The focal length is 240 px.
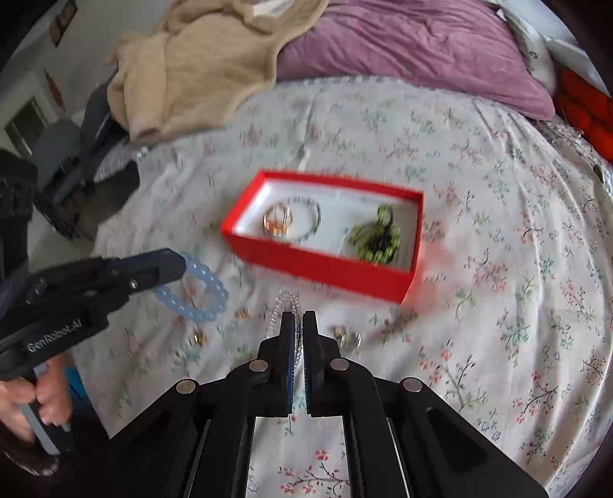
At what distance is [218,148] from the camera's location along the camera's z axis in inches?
16.89

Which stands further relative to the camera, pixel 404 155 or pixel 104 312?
pixel 404 155

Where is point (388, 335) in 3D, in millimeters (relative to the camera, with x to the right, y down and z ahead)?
(75, 65, 183)

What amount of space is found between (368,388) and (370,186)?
0.635 ft

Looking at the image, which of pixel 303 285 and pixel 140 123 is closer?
pixel 303 285

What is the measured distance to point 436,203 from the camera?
0.789ft

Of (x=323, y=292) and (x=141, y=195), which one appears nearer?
(x=323, y=292)

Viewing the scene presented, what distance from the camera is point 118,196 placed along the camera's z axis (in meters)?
0.622

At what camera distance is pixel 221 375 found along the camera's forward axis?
0.197 metres

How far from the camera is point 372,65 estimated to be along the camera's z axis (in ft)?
1.361

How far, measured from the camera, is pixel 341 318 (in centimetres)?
20.2

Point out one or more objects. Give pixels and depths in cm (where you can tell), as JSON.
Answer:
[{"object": "thin silver bead bracelet", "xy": [284, 303]}, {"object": "open red box", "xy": [326, 268], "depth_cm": 19.5}, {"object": "bedspread", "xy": [498, 307], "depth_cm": 16.2}, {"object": "blue bracelet", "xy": [205, 293]}]

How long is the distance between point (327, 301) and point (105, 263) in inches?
7.27

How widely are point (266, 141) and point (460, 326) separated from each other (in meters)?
0.403

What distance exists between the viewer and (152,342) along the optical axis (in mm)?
224

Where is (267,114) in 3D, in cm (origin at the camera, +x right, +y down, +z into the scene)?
(-6.4, -28.5, 39.8)

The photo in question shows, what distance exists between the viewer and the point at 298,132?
358mm

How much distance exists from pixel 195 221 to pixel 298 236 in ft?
0.581
